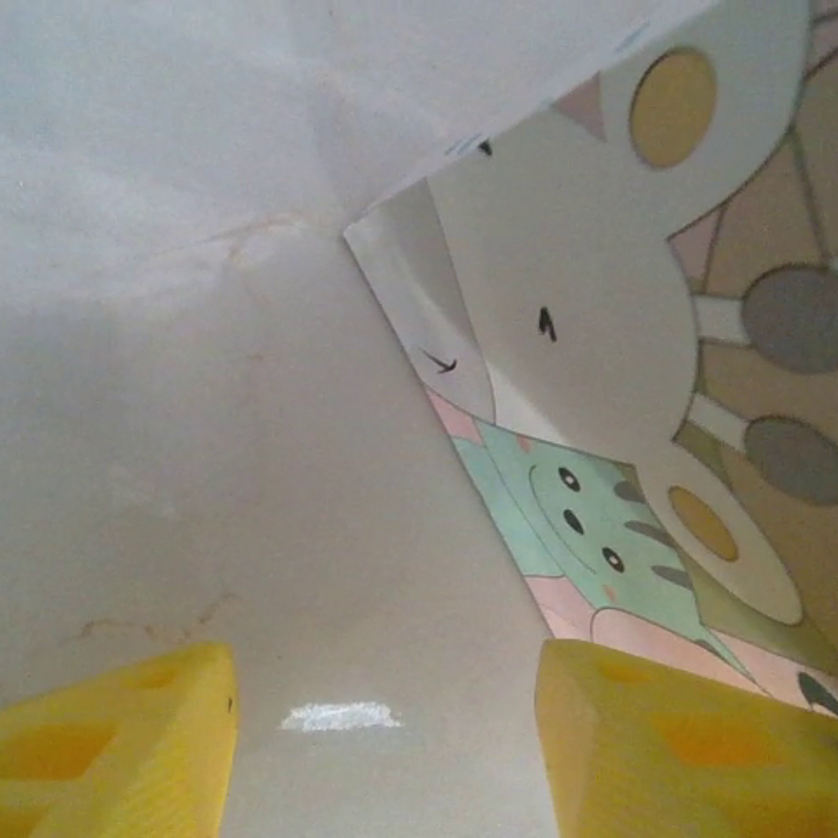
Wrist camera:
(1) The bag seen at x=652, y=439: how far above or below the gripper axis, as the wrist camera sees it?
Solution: up by 37 millimeters
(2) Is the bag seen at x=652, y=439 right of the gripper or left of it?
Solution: right
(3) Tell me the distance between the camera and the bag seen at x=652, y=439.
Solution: 75 millimeters
